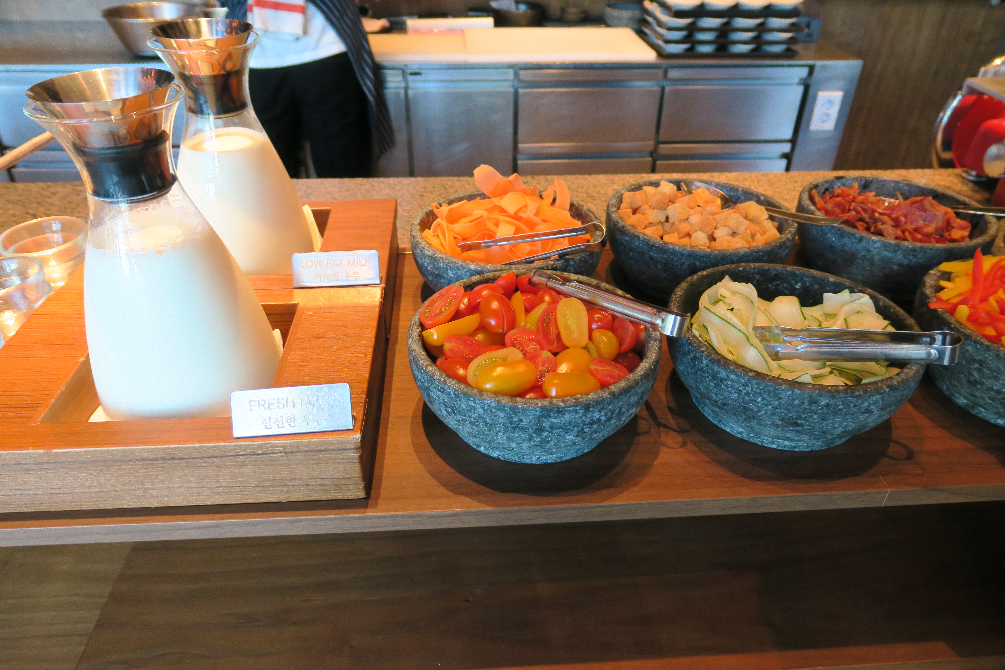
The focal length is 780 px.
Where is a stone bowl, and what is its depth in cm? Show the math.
Position in the image: (531, 415)
Opposite edges: (422, 397), (637, 409)
Apparent size = √((637 − 422)² + (409 − 397)²) = 215 px
Actual size ≈ 16.7 cm
Distance = focal length × actual size / apparent size = 780 × 16.7 / 215 = 60.6 cm
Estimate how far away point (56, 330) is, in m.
0.673
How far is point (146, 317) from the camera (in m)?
0.578
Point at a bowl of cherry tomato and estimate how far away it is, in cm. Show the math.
Position in the image: (529, 368)
Opposite edges: (408, 344), (651, 390)
Apparent size = √((651 − 408)² + (390 − 344)²) = 247 px
Actual size ≈ 19.8 cm
Distance = focal length × actual size / apparent size = 780 × 19.8 / 247 = 62.5 cm
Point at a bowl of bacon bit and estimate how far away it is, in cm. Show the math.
Position in the image: (888, 232)
Opposite edges: (800, 226), (993, 238)
Apparent size = √((993 − 800)² + (238 − 226)²) = 193 px
Actual size ≈ 21.0 cm
Distance = focal length × actual size / apparent size = 780 × 21.0 / 193 = 84.9 cm
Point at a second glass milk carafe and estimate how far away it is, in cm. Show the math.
Position in the image: (152, 257)
Opposite edges: (91, 70), (203, 414)
Apparent size = √((203 − 91)² + (414 − 70)²) = 362 px
Actual size ≈ 26.6 cm
Distance = focal length × actual size / apparent size = 780 × 26.6 / 362 = 57.3 cm
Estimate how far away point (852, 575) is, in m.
0.875
